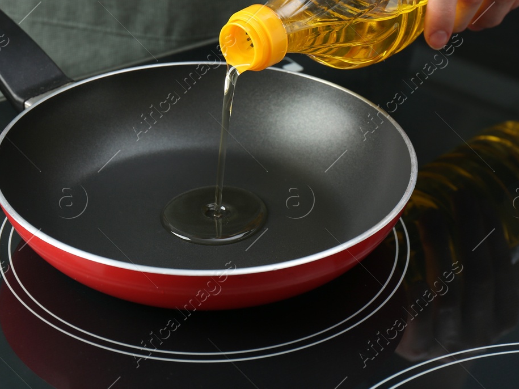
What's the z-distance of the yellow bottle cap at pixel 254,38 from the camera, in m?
Roughly 0.636 meters.
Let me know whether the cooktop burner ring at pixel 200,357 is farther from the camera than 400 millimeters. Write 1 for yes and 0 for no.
1
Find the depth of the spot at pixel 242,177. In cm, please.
73.5 centimeters from the camera.
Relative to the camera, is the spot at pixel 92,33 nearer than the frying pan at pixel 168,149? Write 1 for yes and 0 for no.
0
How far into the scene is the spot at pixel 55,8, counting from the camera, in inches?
38.3 inches.
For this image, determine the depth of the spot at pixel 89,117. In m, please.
Maybe 0.747 meters.
